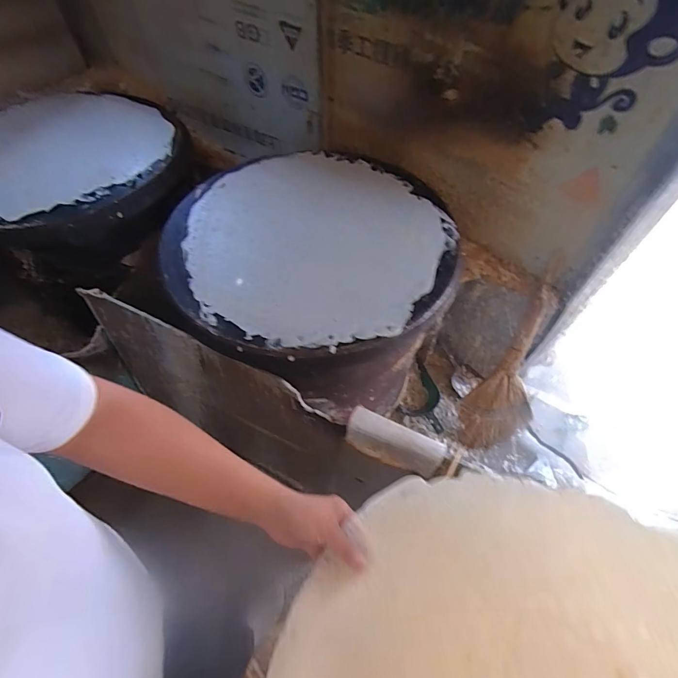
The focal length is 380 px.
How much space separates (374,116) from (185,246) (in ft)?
1.949

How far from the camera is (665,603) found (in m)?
0.355

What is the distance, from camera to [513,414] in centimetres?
127.6

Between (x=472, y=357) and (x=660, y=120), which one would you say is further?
(x=472, y=357)

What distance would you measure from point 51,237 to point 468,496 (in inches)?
36.99

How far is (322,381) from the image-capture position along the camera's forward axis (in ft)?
2.455

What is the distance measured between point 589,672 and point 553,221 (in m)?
0.864

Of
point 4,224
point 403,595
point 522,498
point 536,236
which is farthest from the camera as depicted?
point 536,236

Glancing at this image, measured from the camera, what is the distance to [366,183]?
2.850 ft

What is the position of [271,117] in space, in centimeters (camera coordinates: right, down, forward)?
(-19.9, -65.2, 113.2)

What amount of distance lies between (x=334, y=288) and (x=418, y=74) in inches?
20.84

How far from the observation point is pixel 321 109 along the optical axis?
1036 mm

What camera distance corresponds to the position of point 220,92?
116.0cm

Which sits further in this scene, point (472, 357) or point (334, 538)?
point (472, 357)

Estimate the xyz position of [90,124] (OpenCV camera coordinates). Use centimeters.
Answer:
(-60.8, -52.4, 94.1)

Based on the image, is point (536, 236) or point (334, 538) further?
point (536, 236)

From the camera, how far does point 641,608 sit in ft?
1.172

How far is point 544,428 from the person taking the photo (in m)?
1.268

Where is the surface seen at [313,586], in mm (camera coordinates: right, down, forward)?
(-27, 260, 404)

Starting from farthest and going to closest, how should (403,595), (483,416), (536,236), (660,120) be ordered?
(483,416) > (536,236) > (660,120) > (403,595)

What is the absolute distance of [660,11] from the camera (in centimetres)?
60.9

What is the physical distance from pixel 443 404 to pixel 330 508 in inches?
40.45

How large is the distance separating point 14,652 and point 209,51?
1296mm
